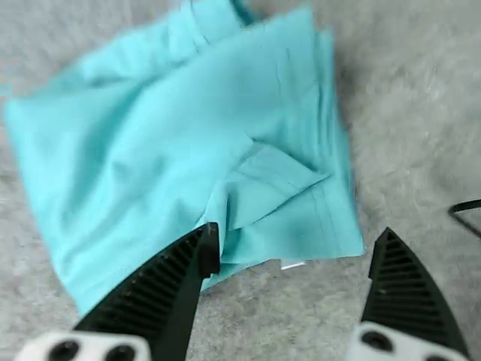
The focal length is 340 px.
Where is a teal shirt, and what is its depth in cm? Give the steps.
Position in the image: (189, 144)
Opposite edges: (23, 182), (338, 113)
Size in the image = sqrt((338 - 23)^2 + (182 - 113)^2) = 322 px
Actual size: about 19.5 cm
Distance from the camera = focal length * actual size / size in the image = 340 * 19.5 / 322 = 20.6 cm
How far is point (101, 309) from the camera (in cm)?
8.6
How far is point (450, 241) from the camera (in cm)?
21.8
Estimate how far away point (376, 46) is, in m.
0.206
